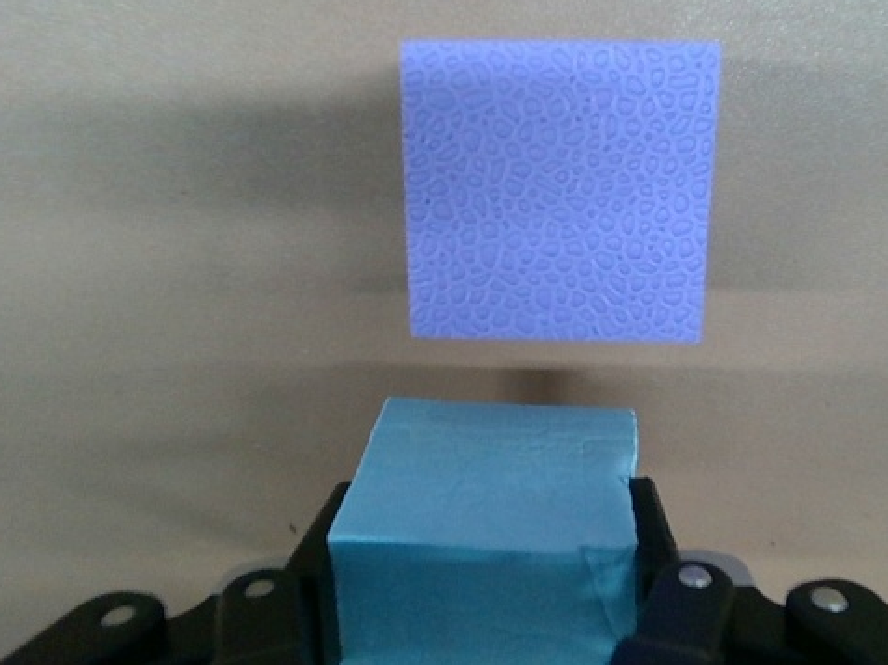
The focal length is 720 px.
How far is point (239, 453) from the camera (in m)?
0.225
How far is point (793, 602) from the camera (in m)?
0.111
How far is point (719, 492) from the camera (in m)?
0.223
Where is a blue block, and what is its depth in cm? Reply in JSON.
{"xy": [492, 528], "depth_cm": 13.7}
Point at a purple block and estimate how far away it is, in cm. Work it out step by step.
Position in the image: (559, 192)
Edge pixels: (404, 192), (712, 192)
Apparent size = 712 − 404 = 308 px
Actual size ≈ 5.9 cm
Distance = focal length × actual size ÷ apparent size = 720 × 5.9 ÷ 308 = 13.8 cm
